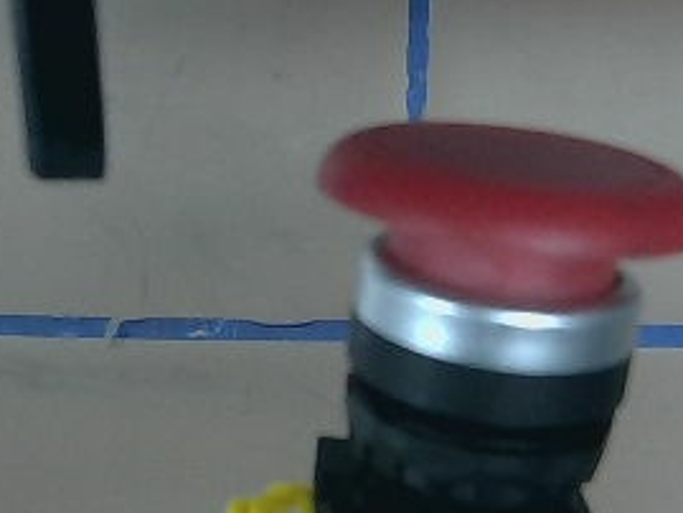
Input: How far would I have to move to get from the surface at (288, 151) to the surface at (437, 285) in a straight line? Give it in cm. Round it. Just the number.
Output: 44
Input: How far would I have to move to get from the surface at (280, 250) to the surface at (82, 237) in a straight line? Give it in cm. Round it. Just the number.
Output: 9
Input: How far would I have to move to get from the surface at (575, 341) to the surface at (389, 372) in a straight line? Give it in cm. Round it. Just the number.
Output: 2
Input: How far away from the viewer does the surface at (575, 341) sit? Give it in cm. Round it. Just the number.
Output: 11
